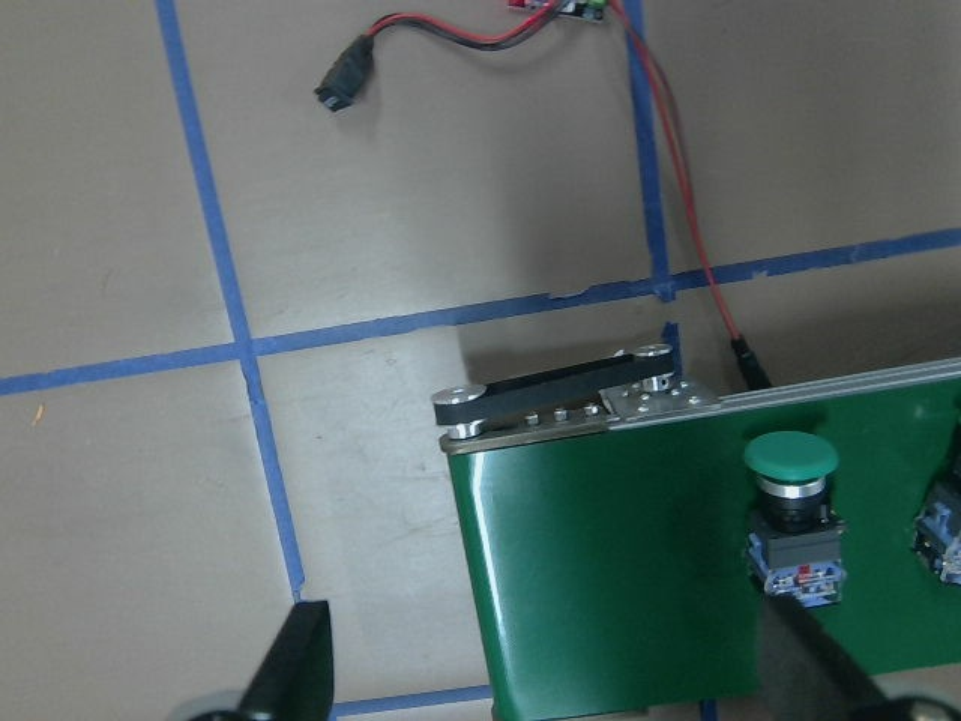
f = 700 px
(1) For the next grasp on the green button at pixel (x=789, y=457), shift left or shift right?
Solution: right
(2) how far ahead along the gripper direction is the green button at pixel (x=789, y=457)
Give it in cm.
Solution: 15.1 cm
